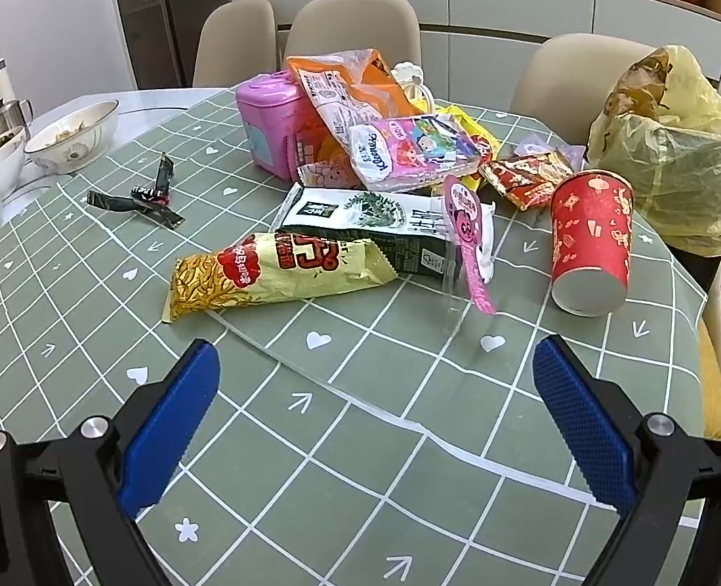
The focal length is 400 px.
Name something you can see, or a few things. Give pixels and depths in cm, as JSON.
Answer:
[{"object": "green checked tablecloth", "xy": [71, 276], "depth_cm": 30.8}, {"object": "pink box", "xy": [274, 125], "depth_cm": 34.1}, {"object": "red paper cup", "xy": [592, 240], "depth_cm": 21.7}, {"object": "tissue pack", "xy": [412, 151], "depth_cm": 32.0}, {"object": "yellow snack packet", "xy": [274, 276], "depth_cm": 25.4}, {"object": "dark seaweed packet", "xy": [372, 227], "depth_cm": 27.1}]

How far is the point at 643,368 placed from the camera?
0.677 feet

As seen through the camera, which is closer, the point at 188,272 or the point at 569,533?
the point at 569,533

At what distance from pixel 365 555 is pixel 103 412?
0.18m

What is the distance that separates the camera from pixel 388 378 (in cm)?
23.0

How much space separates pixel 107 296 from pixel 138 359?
3.30 inches

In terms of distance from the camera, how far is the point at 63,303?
11.22 inches

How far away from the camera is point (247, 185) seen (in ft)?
1.28

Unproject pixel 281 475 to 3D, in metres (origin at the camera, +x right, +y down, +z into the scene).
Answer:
(-0.041, 0.096, 0.193)

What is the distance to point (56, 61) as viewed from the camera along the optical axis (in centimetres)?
127.0

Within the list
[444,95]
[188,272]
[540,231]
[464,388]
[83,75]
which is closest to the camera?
[464,388]

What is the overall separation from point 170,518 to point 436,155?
1.076 ft

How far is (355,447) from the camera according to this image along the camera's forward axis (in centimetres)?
20.2

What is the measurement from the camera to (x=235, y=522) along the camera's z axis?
0.17 metres

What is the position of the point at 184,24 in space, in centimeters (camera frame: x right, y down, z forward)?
(-78.2, -112.0, 133.3)

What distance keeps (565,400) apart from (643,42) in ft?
3.82

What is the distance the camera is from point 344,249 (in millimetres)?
253

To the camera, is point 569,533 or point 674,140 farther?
point 674,140
